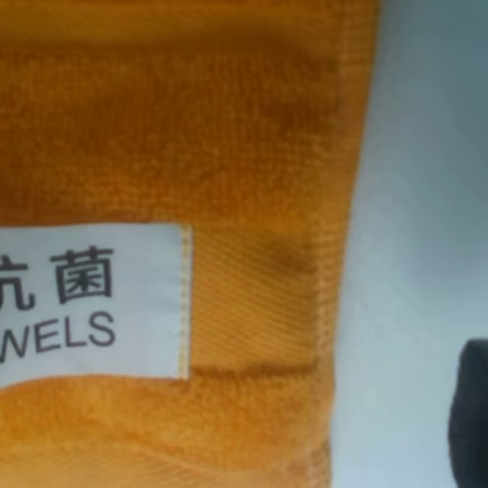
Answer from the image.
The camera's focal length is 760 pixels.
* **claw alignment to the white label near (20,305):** 0.029 m to the left, then 0.009 m up
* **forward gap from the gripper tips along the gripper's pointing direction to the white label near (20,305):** 0.007 m
